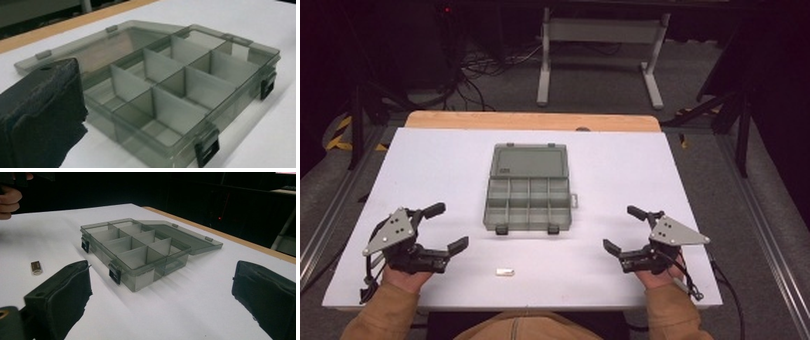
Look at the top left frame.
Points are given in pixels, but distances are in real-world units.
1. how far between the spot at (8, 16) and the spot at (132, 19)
Estimated: 1454 millimetres.
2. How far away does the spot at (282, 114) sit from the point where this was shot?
Looks like 267 millimetres.
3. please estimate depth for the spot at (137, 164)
234 millimetres or so.
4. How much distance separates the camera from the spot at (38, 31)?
Roughly 538 millimetres from the viewpoint.
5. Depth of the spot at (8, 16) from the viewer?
Approximately 1721 millimetres.
